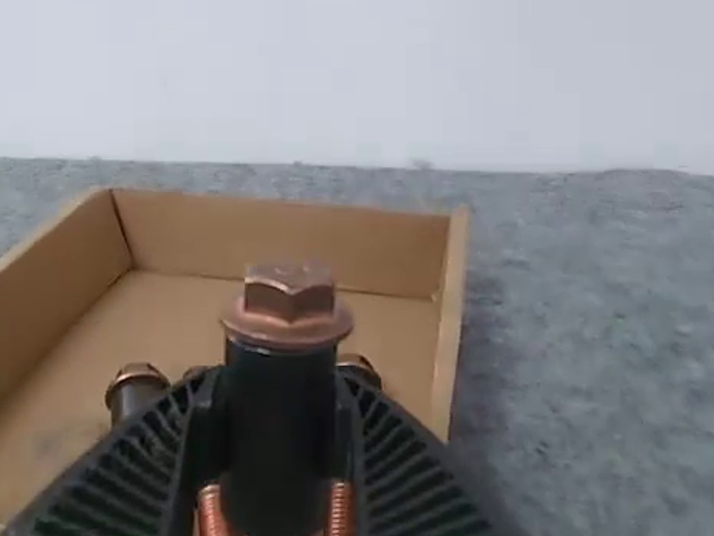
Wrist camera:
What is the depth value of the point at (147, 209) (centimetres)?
28.0 centimetres
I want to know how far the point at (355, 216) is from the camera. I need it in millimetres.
269 millimetres
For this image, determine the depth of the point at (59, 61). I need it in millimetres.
377 millimetres
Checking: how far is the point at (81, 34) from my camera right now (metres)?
0.367 metres
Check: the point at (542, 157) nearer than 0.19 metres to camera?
No
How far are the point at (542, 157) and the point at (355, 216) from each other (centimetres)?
15.3 centimetres
